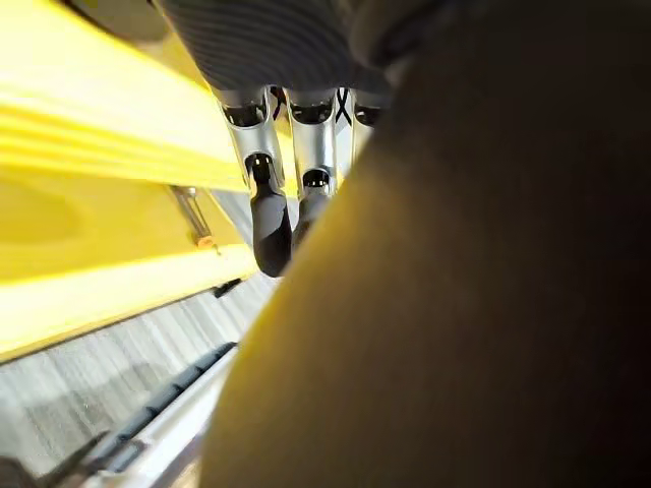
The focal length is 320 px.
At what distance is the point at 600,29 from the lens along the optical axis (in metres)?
0.043

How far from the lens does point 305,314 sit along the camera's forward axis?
6.1 cm

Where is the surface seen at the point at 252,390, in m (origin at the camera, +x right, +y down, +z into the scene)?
(-0.016, 0.026, 0.063)

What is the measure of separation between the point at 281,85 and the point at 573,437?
9.6cm

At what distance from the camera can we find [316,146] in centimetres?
13.8

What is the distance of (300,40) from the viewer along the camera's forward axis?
0.072m

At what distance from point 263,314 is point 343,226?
0.026 m

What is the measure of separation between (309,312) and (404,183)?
0.096ft

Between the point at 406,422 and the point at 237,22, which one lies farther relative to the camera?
the point at 237,22

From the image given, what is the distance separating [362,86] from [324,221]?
42mm

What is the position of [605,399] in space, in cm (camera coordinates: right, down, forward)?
(3.2, 1.6, 3.8)

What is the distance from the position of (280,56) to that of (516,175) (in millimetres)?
63

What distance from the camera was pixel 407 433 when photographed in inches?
1.85

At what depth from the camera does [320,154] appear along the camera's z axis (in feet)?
0.460

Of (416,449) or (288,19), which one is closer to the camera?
(416,449)

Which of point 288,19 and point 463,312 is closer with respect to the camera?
point 463,312

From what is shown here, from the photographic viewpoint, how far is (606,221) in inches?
1.59

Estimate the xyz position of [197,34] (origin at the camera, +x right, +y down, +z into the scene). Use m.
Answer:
(-0.032, -0.054, 0.075)

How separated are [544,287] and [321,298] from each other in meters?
0.035

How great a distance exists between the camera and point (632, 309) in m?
0.038

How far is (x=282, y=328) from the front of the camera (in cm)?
6.3
